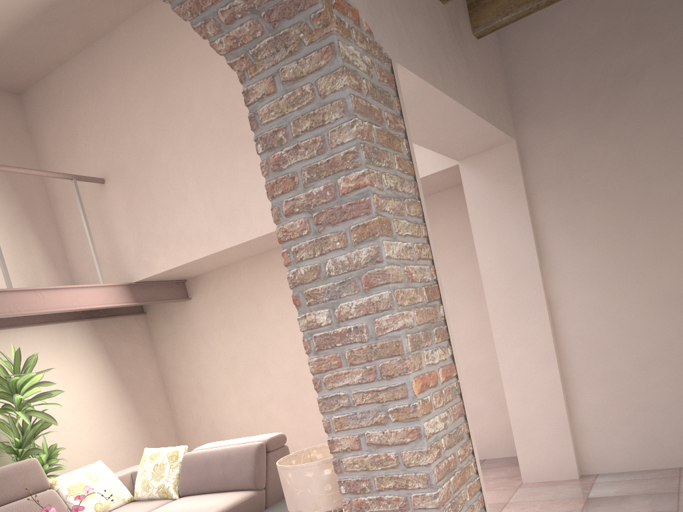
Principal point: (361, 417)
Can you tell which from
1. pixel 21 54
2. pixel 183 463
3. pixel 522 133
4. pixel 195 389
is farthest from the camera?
pixel 195 389

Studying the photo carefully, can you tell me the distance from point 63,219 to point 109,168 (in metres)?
0.83

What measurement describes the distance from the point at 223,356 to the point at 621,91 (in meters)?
4.24

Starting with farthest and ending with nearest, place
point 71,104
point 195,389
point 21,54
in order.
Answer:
point 195,389 → point 71,104 → point 21,54

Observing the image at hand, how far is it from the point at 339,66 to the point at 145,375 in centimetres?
525

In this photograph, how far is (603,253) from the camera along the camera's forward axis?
12.4 ft

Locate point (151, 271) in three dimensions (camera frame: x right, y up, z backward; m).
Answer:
(-1.94, 1.34, -5.57)

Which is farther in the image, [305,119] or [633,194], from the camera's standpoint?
[633,194]

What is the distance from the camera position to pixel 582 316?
154 inches

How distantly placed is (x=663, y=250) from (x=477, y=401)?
191 centimetres

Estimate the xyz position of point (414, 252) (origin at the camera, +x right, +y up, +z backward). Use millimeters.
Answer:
(190, 598, -2189)

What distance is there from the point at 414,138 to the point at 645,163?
4.67ft

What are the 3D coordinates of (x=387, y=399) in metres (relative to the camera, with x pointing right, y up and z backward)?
(0.09, 0.06, -2.08)

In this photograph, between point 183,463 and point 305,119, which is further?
point 183,463

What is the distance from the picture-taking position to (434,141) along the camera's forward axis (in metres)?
3.41

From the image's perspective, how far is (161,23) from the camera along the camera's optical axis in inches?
193

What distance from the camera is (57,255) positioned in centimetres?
597

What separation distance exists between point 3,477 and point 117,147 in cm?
309

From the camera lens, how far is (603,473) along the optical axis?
408 centimetres

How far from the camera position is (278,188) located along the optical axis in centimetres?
209

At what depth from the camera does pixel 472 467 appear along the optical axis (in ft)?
7.90

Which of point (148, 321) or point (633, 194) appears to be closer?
point (633, 194)

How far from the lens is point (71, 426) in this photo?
5748 millimetres
